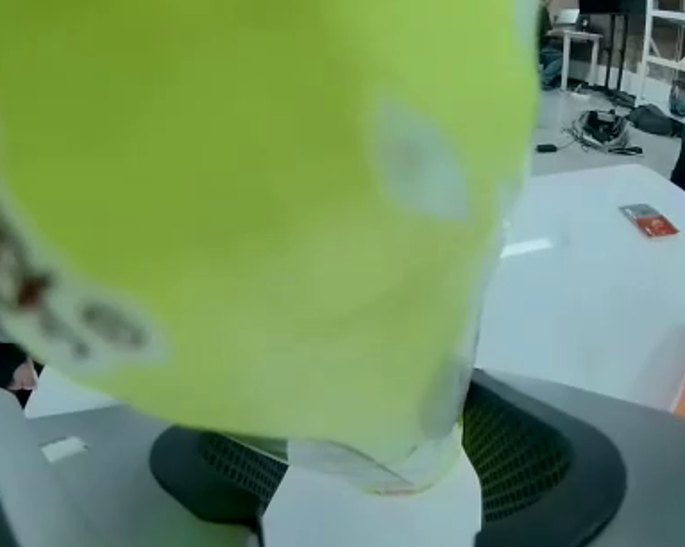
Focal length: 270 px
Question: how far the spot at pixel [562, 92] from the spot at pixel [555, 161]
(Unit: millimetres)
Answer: 2267 millimeters

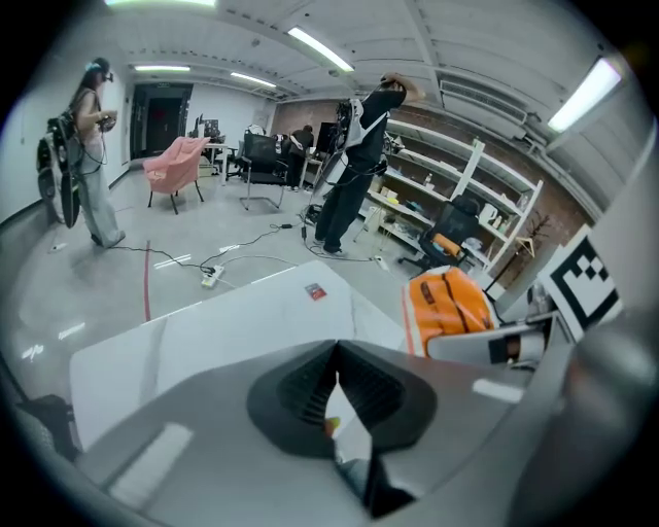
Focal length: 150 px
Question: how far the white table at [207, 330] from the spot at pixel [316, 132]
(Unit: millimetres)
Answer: 4876 millimeters

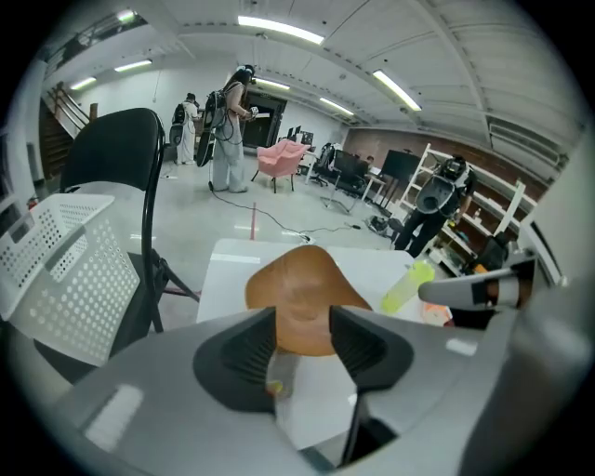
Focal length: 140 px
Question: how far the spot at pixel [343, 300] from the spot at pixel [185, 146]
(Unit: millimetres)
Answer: 3707 millimeters

